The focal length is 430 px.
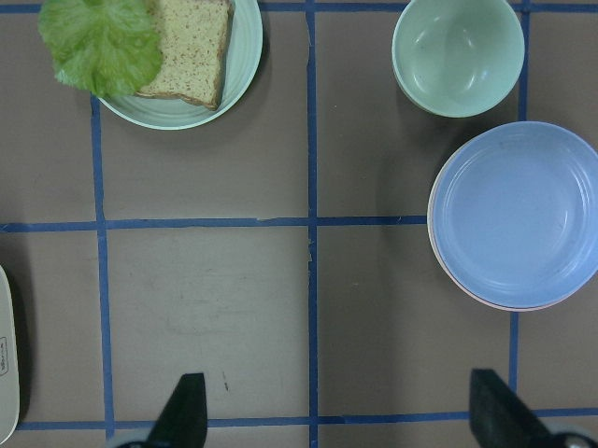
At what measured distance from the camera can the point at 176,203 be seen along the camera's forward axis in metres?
0.497

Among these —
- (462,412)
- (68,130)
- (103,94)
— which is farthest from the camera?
(462,412)

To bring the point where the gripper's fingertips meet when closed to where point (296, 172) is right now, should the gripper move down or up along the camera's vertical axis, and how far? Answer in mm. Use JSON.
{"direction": "up", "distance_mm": 119}

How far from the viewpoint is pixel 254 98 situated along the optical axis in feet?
1.612

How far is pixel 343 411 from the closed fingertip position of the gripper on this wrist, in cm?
40.0

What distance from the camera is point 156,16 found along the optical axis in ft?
1.511

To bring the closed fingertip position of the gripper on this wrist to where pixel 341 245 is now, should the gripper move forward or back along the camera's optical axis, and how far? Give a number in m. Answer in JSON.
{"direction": "forward", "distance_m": 0.347}

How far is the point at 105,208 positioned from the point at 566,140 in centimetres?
51.9

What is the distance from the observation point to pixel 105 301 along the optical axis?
1.652 feet

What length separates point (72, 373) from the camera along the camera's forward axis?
510 millimetres

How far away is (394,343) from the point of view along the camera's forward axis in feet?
1.699

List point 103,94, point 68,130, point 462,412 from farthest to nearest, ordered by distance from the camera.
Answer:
point 462,412, point 68,130, point 103,94

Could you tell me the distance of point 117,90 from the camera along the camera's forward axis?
0.457 meters

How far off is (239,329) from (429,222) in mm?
250

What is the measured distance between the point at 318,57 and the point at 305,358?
35.0 centimetres

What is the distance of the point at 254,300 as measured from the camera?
50.8 centimetres

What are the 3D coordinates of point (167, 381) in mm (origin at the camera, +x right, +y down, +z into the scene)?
(-158, 184, 513)

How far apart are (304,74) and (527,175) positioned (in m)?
0.282

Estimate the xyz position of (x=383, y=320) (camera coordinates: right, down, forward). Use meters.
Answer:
(0.098, 0.113, 0.515)

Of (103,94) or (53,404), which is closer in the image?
(103,94)

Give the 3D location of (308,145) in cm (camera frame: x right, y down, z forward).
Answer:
(0.8, -9.3, 49.7)

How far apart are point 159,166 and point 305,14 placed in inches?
9.36

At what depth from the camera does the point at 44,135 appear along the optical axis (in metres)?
0.488

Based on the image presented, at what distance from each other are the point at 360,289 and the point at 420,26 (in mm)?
301

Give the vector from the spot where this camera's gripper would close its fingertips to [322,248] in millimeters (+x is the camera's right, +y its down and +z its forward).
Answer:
(12, -31, 346)

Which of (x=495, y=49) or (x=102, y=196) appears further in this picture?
(x=102, y=196)
